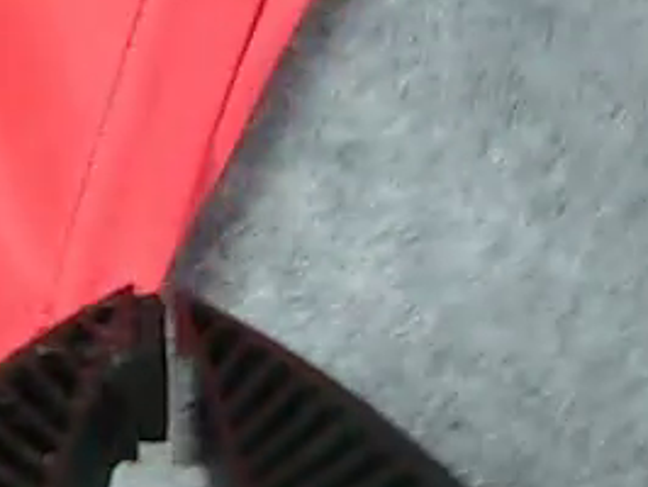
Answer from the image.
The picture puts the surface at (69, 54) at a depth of 18.7 cm.
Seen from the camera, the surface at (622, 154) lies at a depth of 22.1 cm.
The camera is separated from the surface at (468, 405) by 23.9 cm.
